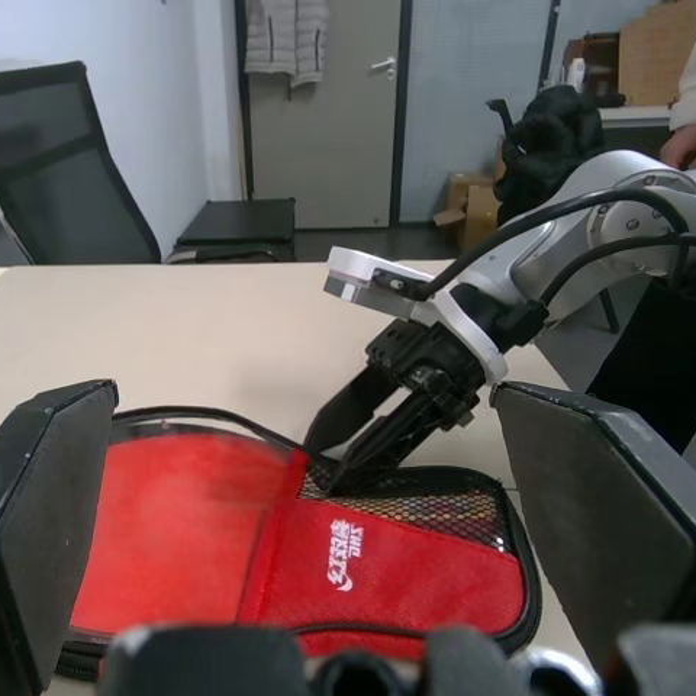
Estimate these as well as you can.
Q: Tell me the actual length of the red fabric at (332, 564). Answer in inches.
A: 5.0 inches
